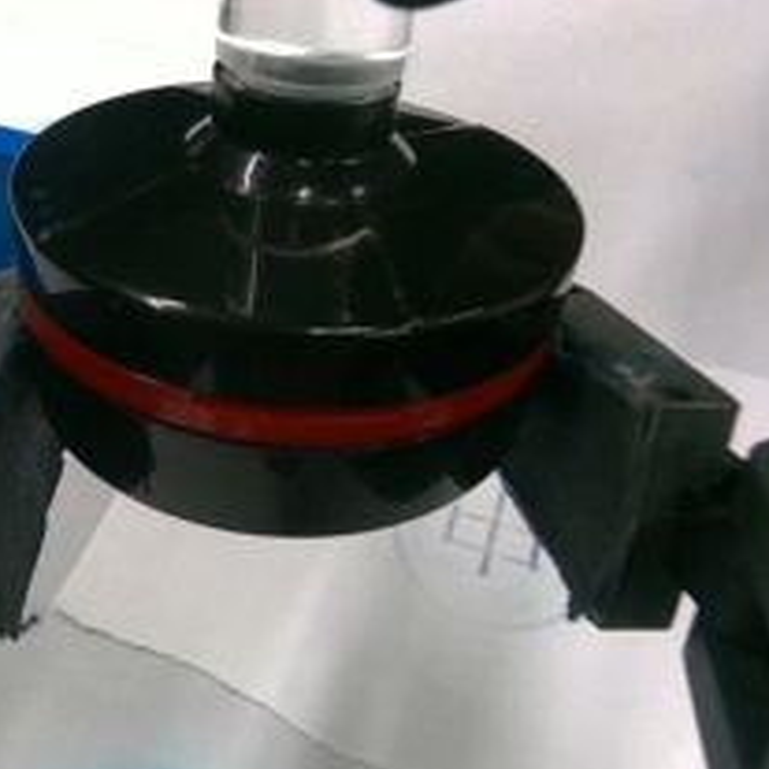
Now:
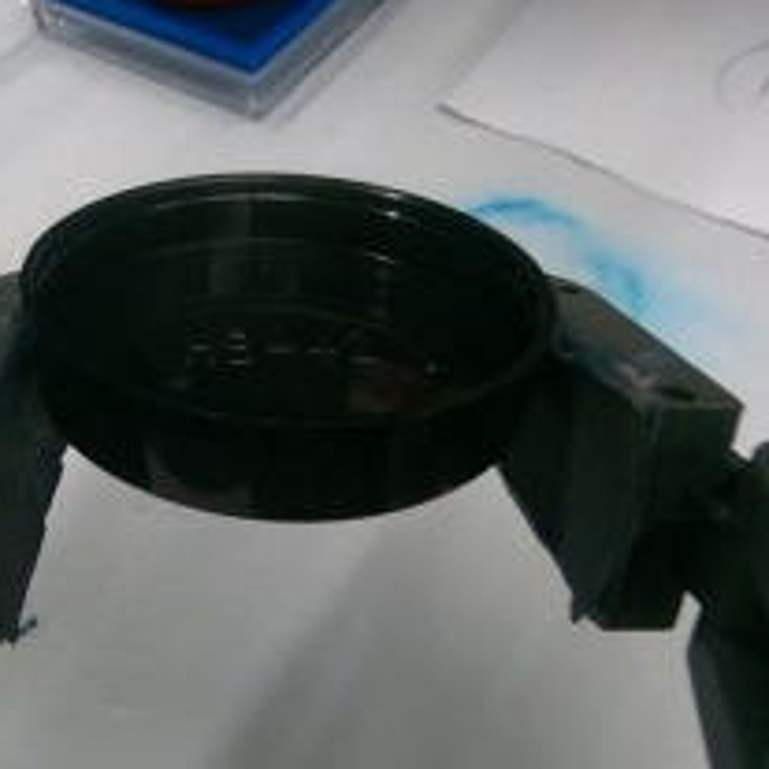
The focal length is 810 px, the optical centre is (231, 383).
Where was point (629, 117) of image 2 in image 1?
[292, 596]
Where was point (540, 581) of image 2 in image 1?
out of view
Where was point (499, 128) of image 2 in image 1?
[130, 636]
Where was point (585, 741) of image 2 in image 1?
out of view
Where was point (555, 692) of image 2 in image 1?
out of view
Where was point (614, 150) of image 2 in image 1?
[274, 663]
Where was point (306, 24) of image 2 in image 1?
out of view
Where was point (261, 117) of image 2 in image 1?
out of view
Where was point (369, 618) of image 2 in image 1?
out of view
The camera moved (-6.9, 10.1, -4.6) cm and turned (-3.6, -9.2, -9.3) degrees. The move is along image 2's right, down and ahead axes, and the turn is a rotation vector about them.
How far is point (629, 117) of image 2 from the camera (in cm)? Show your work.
In image 1: (292, 596)
Lens distortion: small
With the camera's turn undone = (292, 596) rotated by (3.6, 9.2, 9.3) degrees = (391, 564)
Shift in y = 564 − 117 = 447 px
Pixels from centre = 564 − 383 = 181 px
Depth = (focal length × move down − pixels from centre × move ahead) ÷ shift = (810 × 10.1 − 181 × (-4.6)) ÷ 447 = (8181 − (-832.6)) ÷ 447 = 9013.6 ÷ 447 = 20.2 cm
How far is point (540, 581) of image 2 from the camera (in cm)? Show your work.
In image 1: out of view, so can't triangulate
Depth by eye ≈ 14.1 cm
